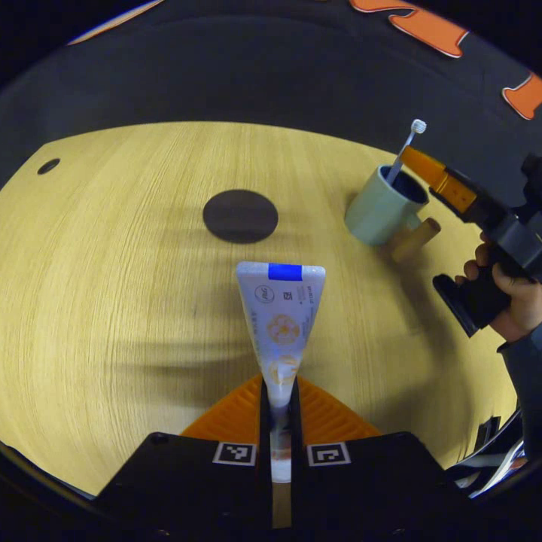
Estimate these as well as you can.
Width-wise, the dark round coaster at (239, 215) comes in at 8.7 centimetres.
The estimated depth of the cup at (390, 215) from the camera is 24.9 centimetres.
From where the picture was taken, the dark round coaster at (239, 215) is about 27.1 centimetres away.
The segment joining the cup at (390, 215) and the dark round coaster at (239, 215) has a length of 17.6 centimetres.
